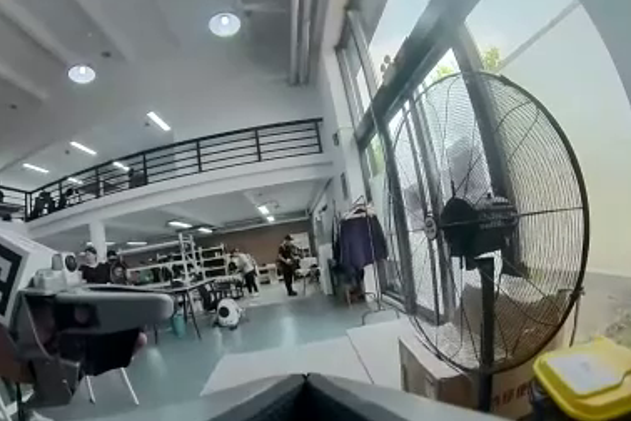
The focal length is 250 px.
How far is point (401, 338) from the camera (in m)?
1.266
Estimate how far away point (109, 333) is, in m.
0.202
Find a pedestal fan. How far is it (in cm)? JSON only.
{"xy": [494, 202], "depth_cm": 58.4}
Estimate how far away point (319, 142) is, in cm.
499.8
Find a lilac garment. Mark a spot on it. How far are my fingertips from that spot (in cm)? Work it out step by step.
Where the fingertips would meet: at (288, 367), depth: about 10.7 cm
Lilac garment: at (361, 229), depth: about 321.0 cm
Forward = object depth - fingertip depth = 321.0 - 10.7 = 310.3 cm
Right of the fingertips: about 76.0 cm
Down from the fingertips: about -31.2 cm
Straight-line distance = sqrt(forward^2 + right^2 + down^2) = sqrt(310.3^2 + 76.0^2 + (-31.2)^2) = 321.0 cm
